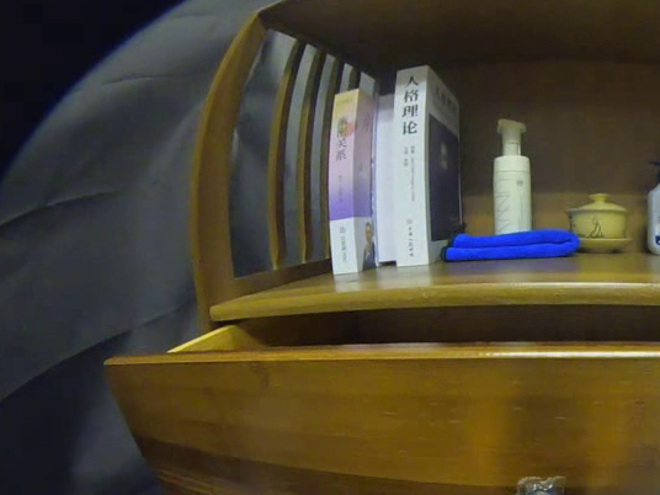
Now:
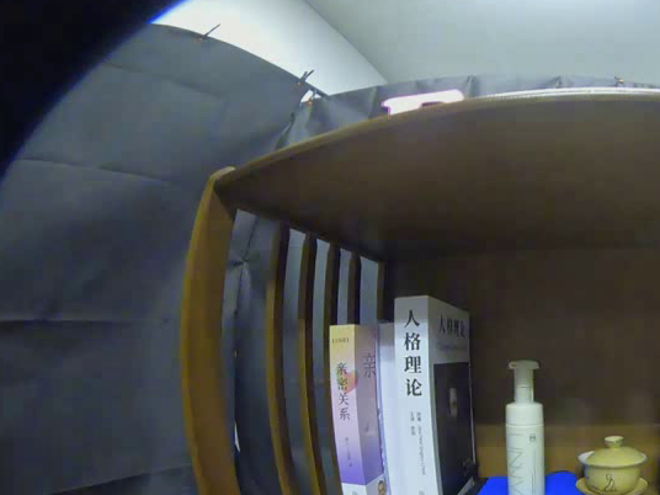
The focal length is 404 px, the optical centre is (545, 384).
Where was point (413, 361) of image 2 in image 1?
[410, 109]
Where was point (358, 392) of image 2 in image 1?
[356, 138]
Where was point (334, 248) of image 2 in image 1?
[339, 62]
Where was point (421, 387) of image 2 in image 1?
[416, 127]
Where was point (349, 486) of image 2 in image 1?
[337, 224]
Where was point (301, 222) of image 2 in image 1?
[317, 38]
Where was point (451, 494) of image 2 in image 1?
[438, 237]
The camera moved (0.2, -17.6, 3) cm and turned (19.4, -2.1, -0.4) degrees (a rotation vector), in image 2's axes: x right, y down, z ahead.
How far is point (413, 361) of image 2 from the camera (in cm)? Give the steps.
Match in image 1: (410, 109)
Lens distortion: too large to triangulate
Depth by eye: about 36.5 cm
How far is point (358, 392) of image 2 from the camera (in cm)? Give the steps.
Match in image 1: (356, 138)
Lens distortion: too large to triangulate
Depth by eye: about 35.6 cm
